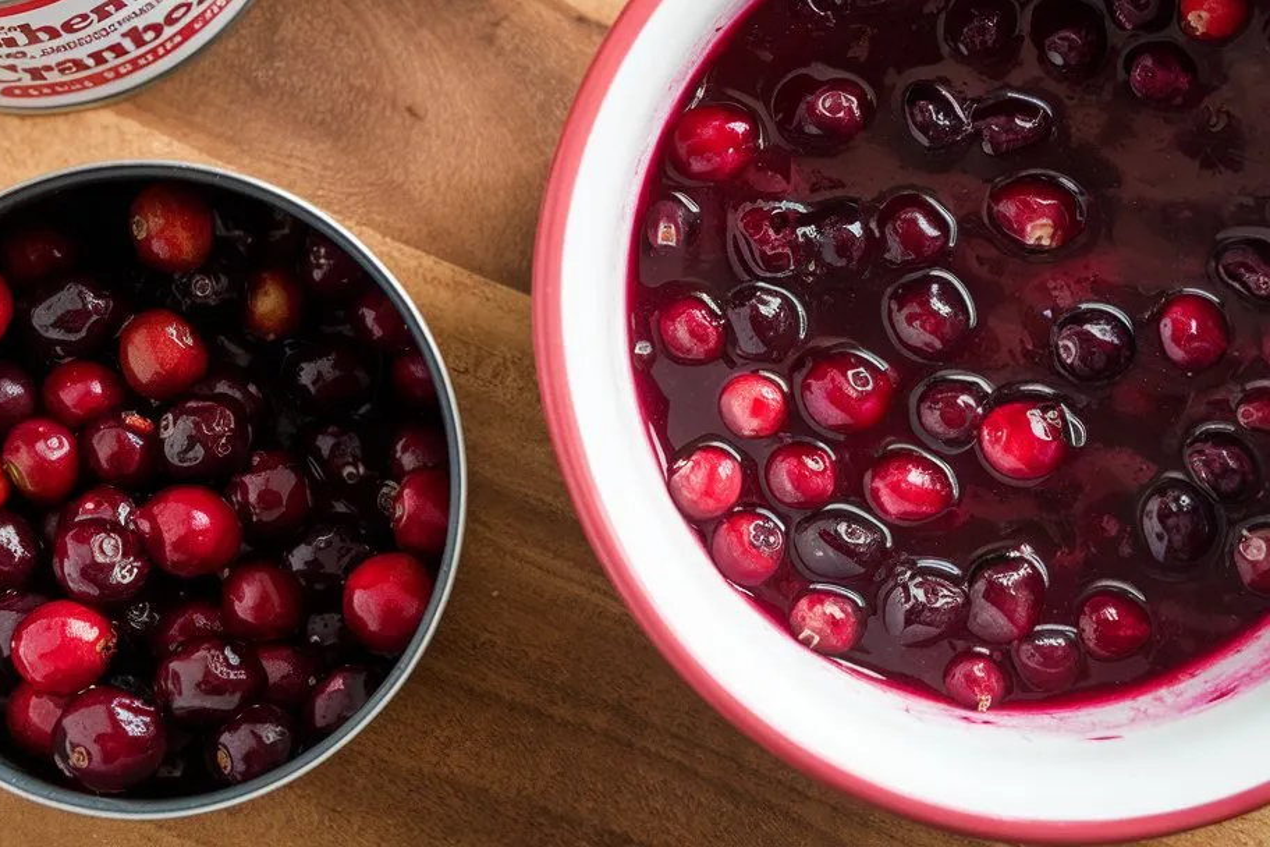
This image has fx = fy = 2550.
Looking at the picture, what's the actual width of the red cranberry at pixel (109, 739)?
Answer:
0.016 m.
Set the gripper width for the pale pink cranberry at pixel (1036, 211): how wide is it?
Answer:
0.013 m.
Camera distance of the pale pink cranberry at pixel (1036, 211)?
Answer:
0.344 m.
